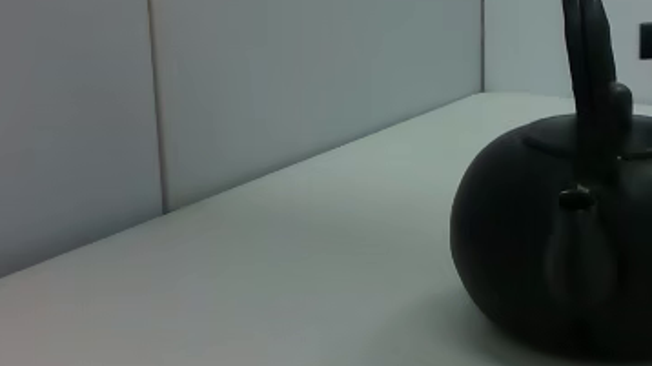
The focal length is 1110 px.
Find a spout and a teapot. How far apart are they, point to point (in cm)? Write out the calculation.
Spout: at (580, 257), depth ≈ 41.2 cm
Teapot: at (609, 228), depth ≈ 42.3 cm
Offset in the image plane ≈ 1.7 cm
Depth offset = 42.3 - 41.2 = 1.1 cm
Distance = √(offset in the image plane² + depth offset²) = √(1.7² + 1.1²) = 2.0 cm
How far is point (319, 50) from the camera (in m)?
0.80
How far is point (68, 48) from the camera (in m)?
0.61
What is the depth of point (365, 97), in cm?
85.5
